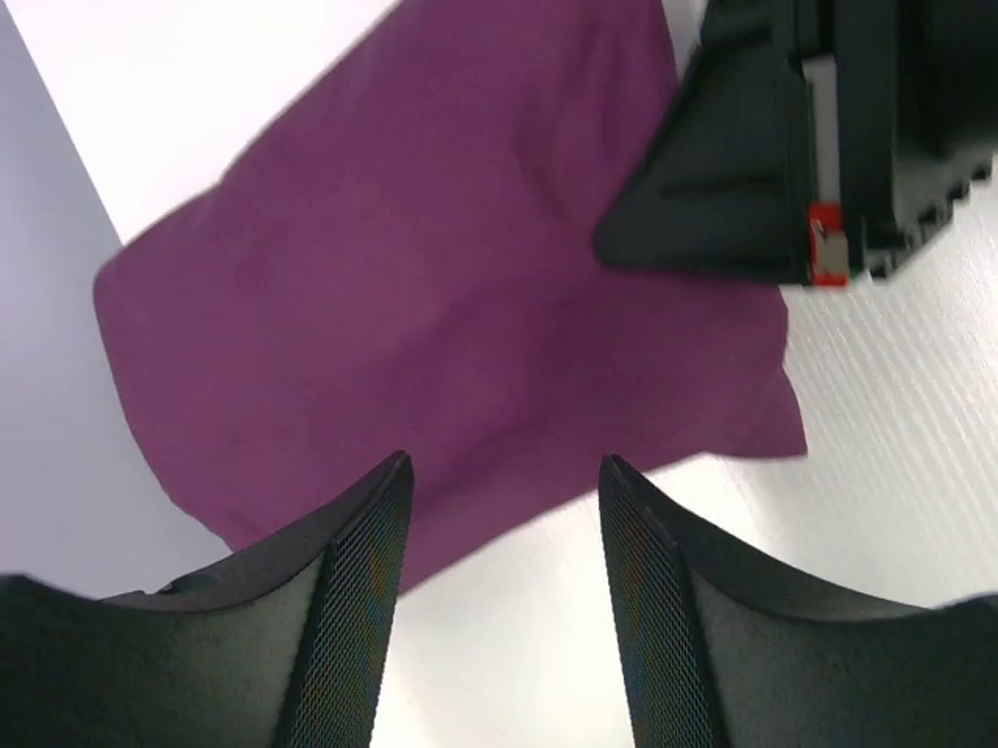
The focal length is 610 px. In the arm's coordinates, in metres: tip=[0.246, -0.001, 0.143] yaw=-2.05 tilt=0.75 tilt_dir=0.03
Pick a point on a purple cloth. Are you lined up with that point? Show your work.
Purple cloth: pixel (385, 284)
Where the gripper would land if lowered straight down: (633, 363)
Gap right in the picture ≈ -0.098 m
Gap up in the picture ≈ 0.034 m
Picture right, in the arm's axes = (cos(yaw), sin(yaw)) = (cos(-2.05), sin(-2.05)) = (-0.461, -0.887)
Picture up, in the arm's axes = (-sin(yaw), cos(yaw)) = (0.887, -0.461)
Move = gap right × picture right + gap up × picture up = -0.098 × (-0.461, -0.887) + 0.034 × (0.887, -0.461) = (0.075, 0.071) m
Target = tip + move = (0.246, -0.001) + (0.075, 0.071) = (0.321, 0.070) m
Distance to move = √(0.075² + 0.071²) = 0.103 m
Lined up (within 0.02 m)? 0.103 ≥ 0.02, so no
